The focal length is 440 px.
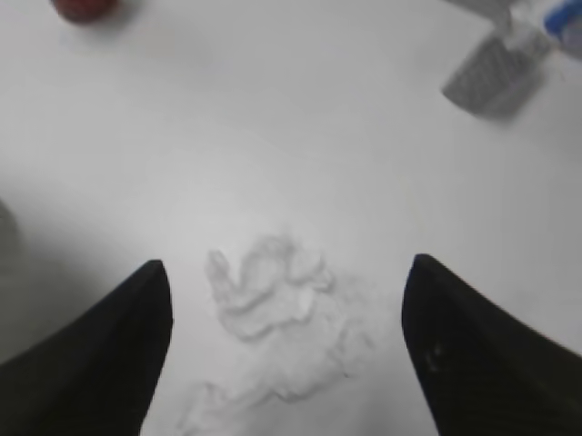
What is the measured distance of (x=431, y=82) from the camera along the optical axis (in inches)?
12.35

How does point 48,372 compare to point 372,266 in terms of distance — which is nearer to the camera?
point 48,372

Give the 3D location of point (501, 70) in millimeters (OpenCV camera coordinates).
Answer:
(124, -78, 268)

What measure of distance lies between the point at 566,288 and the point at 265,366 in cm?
19.3

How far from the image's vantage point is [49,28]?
12.29 inches

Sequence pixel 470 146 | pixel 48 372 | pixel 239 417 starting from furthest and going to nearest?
pixel 470 146, pixel 239 417, pixel 48 372

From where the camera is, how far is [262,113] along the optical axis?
11.94 inches

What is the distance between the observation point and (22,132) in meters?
0.295

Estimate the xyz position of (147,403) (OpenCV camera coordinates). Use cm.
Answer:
(-3.4, 4.8, 10.6)

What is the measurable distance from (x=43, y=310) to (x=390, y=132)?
0.245 metres

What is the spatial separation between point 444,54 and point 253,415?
10.59 inches

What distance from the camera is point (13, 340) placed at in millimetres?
264

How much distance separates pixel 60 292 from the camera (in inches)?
10.70

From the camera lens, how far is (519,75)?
269mm

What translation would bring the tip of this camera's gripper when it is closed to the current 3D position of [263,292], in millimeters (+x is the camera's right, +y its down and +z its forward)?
(-17, 30, 150)

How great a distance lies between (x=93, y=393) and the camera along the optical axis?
7.6 centimetres

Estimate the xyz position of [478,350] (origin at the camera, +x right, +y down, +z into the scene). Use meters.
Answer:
(0.033, 0.027, 0.080)

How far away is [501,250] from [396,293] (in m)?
0.074

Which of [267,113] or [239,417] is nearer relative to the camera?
[239,417]

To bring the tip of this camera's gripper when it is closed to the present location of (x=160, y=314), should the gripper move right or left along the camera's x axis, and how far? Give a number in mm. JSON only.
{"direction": "left", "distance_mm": 32}

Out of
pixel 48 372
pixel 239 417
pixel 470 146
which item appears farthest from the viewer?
pixel 470 146

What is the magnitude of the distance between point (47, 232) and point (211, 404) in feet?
0.478

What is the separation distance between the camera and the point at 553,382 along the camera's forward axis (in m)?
0.066

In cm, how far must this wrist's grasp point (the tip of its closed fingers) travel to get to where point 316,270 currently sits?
15.9

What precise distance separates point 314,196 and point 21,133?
196mm

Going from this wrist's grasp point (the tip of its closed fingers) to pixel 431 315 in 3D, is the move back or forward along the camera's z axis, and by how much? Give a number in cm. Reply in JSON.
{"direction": "back", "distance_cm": 2.0}
